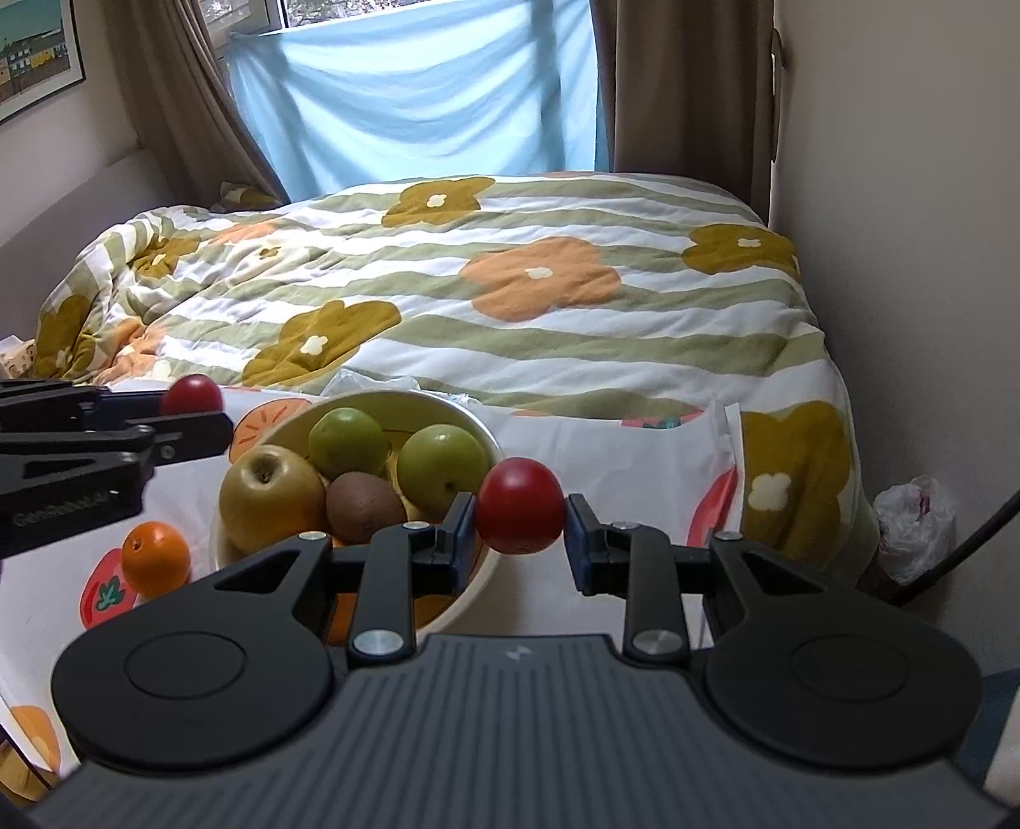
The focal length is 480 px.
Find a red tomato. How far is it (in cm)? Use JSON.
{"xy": [522, 513], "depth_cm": 13.1}
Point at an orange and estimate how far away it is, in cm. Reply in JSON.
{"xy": [153, 553], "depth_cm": 24.1}
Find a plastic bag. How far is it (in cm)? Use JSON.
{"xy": [915, 513], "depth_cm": 48.9}
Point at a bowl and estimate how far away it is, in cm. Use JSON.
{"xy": [401, 412], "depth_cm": 33.8}
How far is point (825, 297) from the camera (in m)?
0.90
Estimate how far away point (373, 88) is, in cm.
131.2
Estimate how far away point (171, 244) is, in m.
1.16
